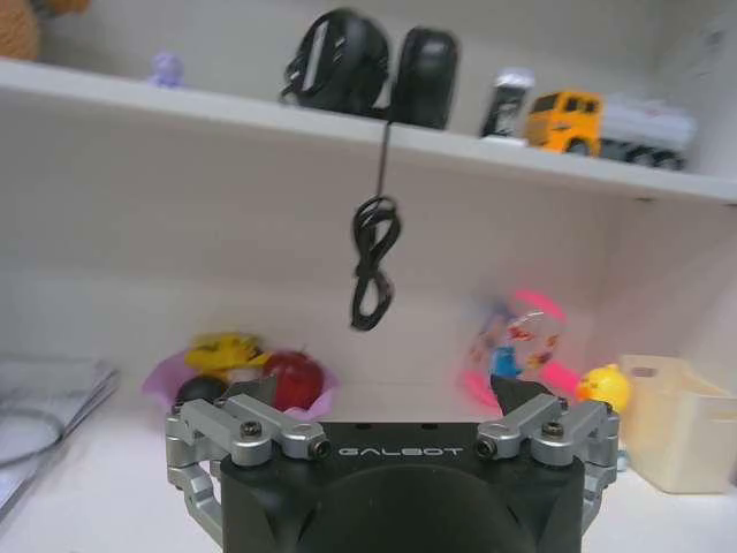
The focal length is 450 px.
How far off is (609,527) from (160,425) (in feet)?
1.581

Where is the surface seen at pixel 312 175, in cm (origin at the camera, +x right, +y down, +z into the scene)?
(-6.7, -14.0, 60.2)

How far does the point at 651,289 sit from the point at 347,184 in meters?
0.458

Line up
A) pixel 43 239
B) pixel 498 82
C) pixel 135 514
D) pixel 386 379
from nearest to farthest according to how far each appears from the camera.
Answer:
pixel 135 514, pixel 498 82, pixel 43 239, pixel 386 379

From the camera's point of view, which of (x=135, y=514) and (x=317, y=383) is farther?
(x=317, y=383)

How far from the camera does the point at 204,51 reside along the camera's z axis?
0.544 meters

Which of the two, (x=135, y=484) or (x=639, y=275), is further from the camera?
(x=639, y=275)

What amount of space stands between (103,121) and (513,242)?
1.854 feet

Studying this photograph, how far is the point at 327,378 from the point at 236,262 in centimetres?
20.2

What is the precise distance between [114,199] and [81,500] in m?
0.347

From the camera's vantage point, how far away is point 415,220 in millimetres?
646

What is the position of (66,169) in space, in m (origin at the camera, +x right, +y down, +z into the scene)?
(-0.359, -0.135, 0.542)

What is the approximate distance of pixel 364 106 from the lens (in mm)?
383

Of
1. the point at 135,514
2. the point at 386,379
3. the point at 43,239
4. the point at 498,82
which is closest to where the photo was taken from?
the point at 135,514

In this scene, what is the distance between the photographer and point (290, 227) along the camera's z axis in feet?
2.013

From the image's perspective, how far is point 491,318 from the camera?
68.1cm

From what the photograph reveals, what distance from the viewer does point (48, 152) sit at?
534 mm

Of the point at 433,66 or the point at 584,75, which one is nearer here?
the point at 433,66

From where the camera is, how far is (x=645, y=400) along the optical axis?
1.720ft

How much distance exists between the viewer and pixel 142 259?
0.585 meters

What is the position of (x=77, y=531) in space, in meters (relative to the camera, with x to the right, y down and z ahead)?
(-0.224, 0.197, 0.353)

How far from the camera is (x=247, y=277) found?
618 millimetres

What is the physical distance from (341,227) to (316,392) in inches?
9.00
